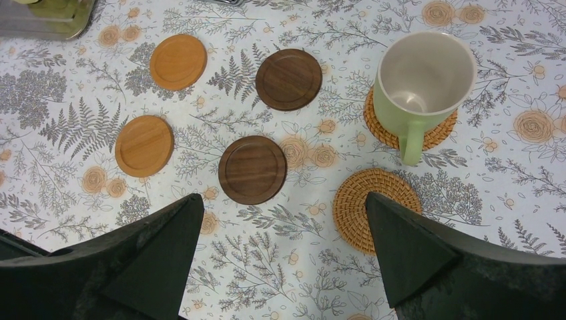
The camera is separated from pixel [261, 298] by 0.338 metres.
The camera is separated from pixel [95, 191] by 0.409 metres.
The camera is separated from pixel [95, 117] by 0.437 metres.
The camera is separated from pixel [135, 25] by 0.462 metres.
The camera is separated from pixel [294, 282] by 0.335 metres.
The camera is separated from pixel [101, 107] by 0.439 metres.
